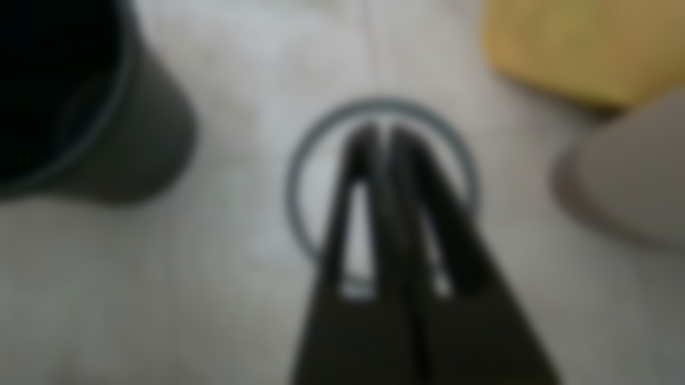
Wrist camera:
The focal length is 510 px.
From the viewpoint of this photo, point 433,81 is 69.9 centimeters away.
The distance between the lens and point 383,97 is 69.9 centimeters.
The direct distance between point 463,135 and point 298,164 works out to 23.0 centimeters.
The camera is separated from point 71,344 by 65.9 centimeters.
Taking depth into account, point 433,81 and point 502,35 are 11.0 centimeters apart.
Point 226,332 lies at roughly 65.7 centimeters from the camera.
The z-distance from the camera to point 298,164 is 68.5 centimeters.
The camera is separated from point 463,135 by 68.9 centimeters.
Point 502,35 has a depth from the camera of 65.0 centimeters.
